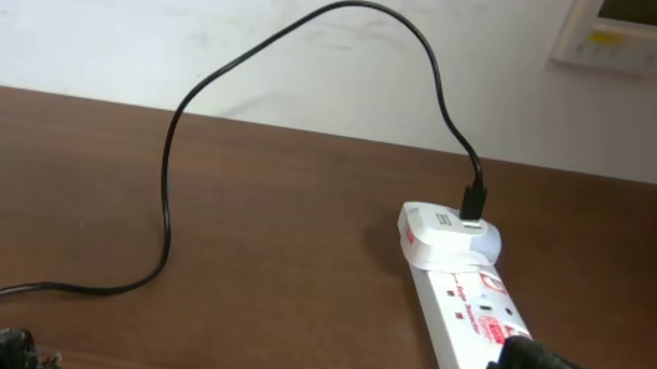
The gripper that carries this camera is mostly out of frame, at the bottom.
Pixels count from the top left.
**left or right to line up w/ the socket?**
right

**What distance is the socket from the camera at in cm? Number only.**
33.6

